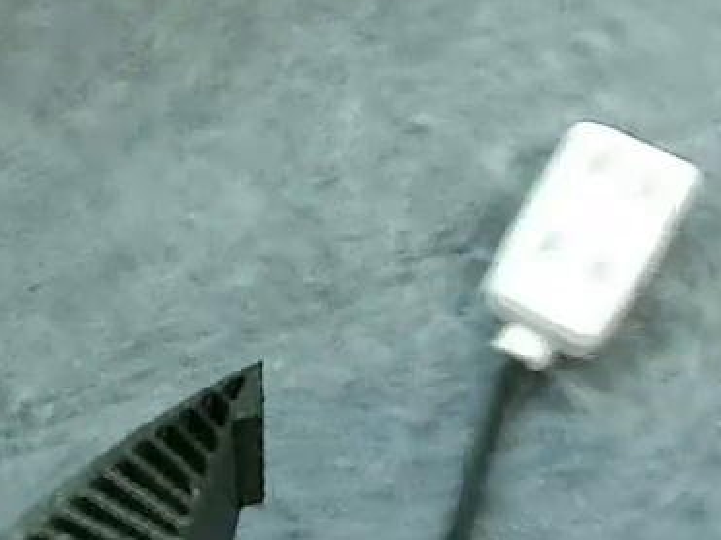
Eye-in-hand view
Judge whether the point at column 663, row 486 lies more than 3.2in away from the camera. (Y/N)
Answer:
Y
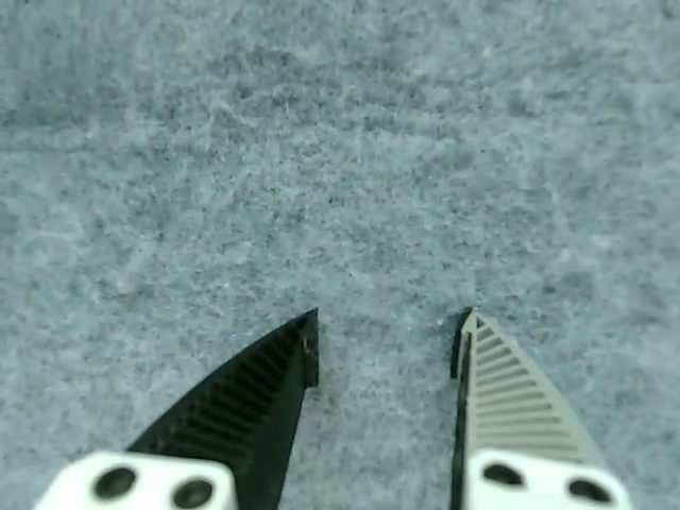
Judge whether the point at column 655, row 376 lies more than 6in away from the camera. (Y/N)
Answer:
N
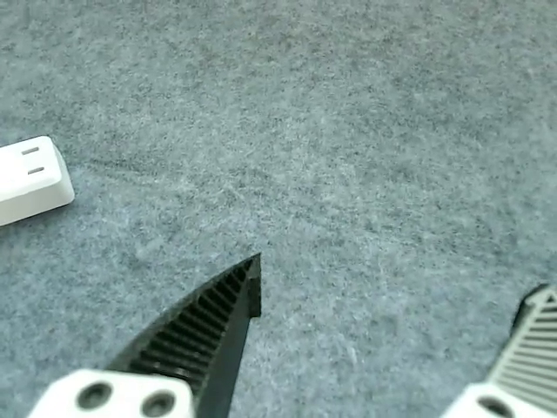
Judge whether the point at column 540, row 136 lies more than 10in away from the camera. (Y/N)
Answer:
N
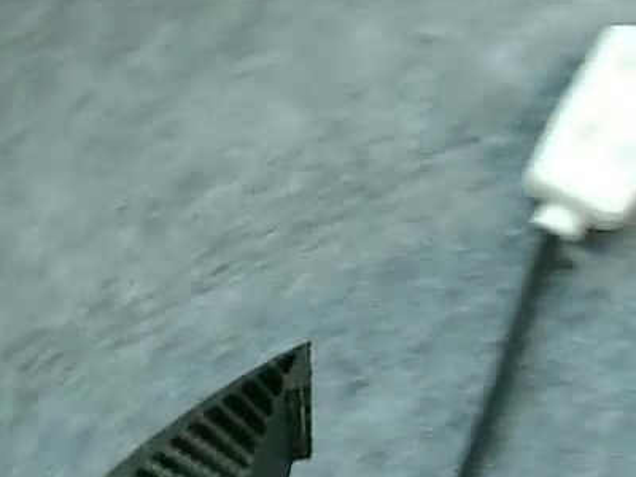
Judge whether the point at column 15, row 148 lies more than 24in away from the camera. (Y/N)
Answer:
N
